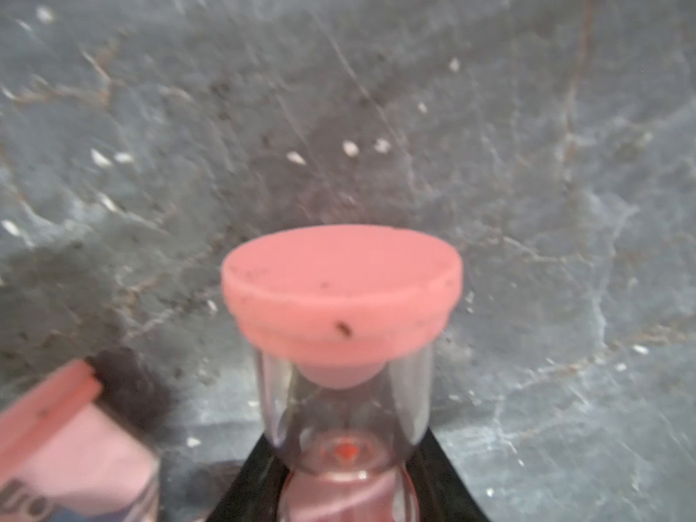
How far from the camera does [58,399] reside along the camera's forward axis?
76mm

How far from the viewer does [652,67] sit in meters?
0.063

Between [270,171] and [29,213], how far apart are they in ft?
0.203

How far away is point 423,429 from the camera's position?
7.1cm

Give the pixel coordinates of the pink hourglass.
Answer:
(342, 288)

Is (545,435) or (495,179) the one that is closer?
(495,179)

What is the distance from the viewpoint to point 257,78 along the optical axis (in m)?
0.066

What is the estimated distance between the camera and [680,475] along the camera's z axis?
3.92 inches

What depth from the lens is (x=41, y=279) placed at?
8.1 cm

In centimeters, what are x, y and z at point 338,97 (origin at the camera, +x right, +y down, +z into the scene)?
(-0.2, -3.5, 6.6)

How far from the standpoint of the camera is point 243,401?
0.302 ft

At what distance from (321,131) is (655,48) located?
0.075 metres

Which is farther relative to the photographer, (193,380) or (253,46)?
(193,380)

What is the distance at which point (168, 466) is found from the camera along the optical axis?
101mm

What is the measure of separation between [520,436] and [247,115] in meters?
0.120

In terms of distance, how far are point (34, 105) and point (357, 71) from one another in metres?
0.073

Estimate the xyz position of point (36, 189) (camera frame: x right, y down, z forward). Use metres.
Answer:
(-0.076, -0.016, 0.074)
